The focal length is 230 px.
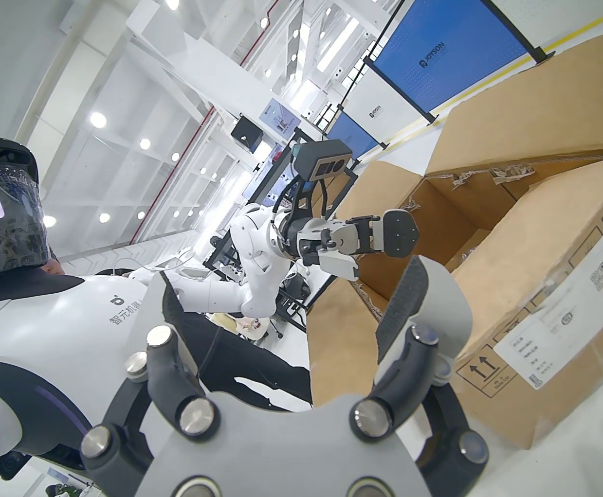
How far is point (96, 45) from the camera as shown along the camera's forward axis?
297.6cm

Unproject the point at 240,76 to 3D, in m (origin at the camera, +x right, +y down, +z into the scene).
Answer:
(-1.121, -3.129, 4.170)

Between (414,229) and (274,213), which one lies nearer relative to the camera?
(414,229)

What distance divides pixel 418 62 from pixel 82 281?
10.923ft

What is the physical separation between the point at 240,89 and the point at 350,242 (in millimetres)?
5036

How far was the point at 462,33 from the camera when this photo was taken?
187.0 centimetres

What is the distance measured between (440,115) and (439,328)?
3.659 m

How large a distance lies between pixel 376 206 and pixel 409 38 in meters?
2.812

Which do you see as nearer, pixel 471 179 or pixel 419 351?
pixel 419 351

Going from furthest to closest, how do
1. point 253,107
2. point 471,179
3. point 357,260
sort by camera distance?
point 253,107 → point 357,260 → point 471,179

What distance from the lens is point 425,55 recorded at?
7.564ft

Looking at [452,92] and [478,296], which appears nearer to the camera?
[478,296]

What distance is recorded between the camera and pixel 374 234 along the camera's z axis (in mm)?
301

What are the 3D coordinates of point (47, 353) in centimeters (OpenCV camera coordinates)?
(-31.0, 12.8, 26.2)

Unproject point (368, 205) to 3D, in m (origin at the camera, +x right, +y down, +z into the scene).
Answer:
(0.141, -0.086, 0.509)

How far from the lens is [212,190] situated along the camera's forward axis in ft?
20.570

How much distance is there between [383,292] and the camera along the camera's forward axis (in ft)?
1.639

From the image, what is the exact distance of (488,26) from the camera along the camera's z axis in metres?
1.686

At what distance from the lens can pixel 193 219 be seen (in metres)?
6.407

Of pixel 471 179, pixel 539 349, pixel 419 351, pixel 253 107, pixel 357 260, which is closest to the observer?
pixel 419 351

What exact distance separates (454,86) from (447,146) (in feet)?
9.683

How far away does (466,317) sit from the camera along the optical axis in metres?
0.075

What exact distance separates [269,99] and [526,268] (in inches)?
198.08
